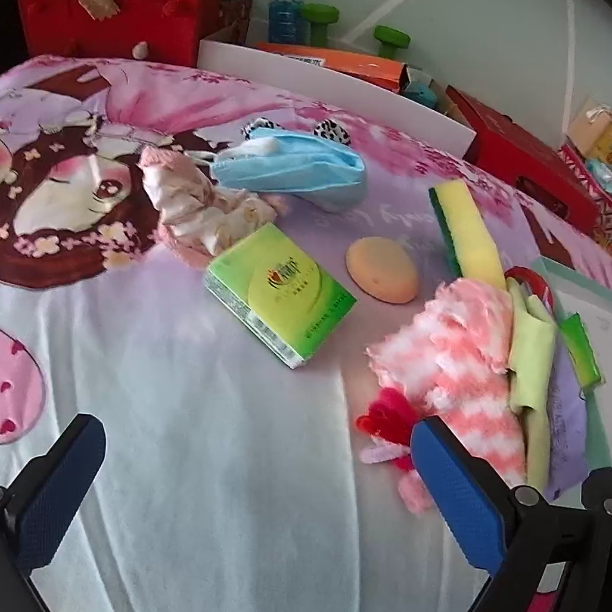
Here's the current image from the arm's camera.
**Question:** The yellow sponge stays where it is. Does the blue face mask need to be moved left or right to reach it?
**Answer:** Right

**Question:** Robot gripper fingers open to 2.9 cm: is the round beige puff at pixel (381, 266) narrow enough to fit between them?
**Answer:** No

**Question:** The yellow sponge is where the round beige puff has to end up. Which way does it move, left or right?
**Answer:** Right

